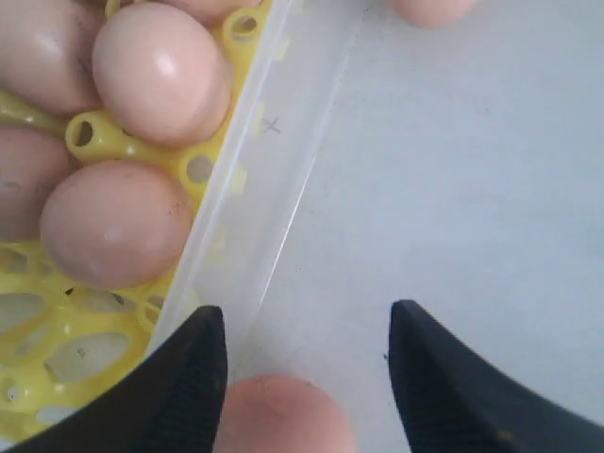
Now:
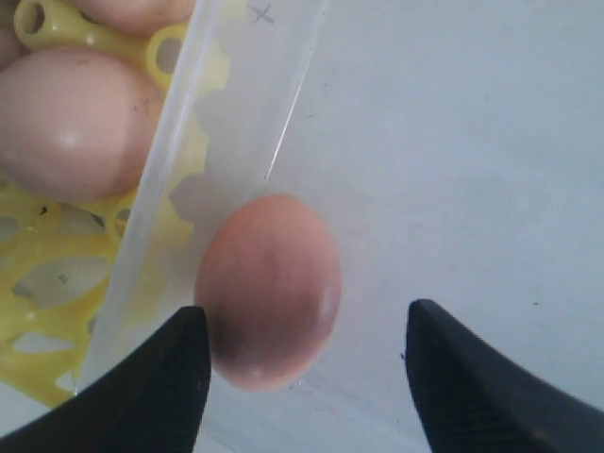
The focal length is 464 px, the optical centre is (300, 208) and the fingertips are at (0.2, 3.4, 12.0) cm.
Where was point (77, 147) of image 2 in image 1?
[121, 244]
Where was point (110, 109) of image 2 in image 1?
[150, 214]
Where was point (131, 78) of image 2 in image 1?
[166, 187]
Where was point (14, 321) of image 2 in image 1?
[45, 393]
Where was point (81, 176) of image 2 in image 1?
[121, 268]
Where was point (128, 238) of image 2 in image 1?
[163, 317]
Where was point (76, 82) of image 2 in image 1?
[123, 192]
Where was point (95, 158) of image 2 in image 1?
[135, 252]
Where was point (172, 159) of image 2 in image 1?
[202, 253]
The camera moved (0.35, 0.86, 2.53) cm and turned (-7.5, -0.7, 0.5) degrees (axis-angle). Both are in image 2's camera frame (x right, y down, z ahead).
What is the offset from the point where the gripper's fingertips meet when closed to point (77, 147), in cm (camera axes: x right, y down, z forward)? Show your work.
Same point in image 1: (121, 244)
Lens distortion: small
With the camera's turn undone = (121, 244) rotated by (7.5, 0.7, -0.5) degrees = (128, 185)
Parallax in x = 128 - 77 = 51 px
Pixels from centre = 128 - 300 = -172 px
Depth = (focal length * move right - pixels from centre * move ahead) / parallax = (464 * 0.35 - (-172) * 2.53) / 51 = (162.4 - (-435.16)) / 51 = 597.56 / 51 = 11.7 cm
Right of the camera = (x - centre x) * depth / focal length = (77 - 300) * 11.7 / 464 = -5.6 cm
Down from the camera = (y - centre y) * depth / focal length = (147 - 208) * 11.7 / 464 = -1.5 cm
From the fingertips = (right, down, depth) - fingertips = (-5.6, -1.5, 11.7) - (0.2, 3.4, 12.0) = (-5.8, -4.9, -0.3) cm
Between the fingers? no
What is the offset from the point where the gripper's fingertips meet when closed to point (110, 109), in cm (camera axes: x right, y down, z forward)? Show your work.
Same point in image 1: (150, 214)
Lens distortion: small
With the camera's turn undone = (150, 214) rotated by (7.5, 0.7, -0.5) degrees = (155, 154)
Parallax in x = 155 - 110 = 45 px
Pixels from centre = 155 - 300 = -145 px
Depth = (focal length * move right - pixels from centre * move ahead) / parallax = (464 * 0.35 - (-145) * 2.53) / 45 = (162.4 - (-366.85)) / 45 = 529.25 / 45 = 11.8 cm
Right of the camera = (x - centre x) * depth / focal length = (110 - 300) * 11.8 / 464 = -4.8 cm
Down from the camera = (y - centre y) * depth / focal length = (109 - 208) * 11.8 / 464 = -2.5 cm
From the fingertips = (right, down, depth) - fingertips = (-4.8, -2.5, 11.8) - (0.2, 3.4, 12.0) = (-5.0, -5.9, -0.2) cm
Between the fingers? no
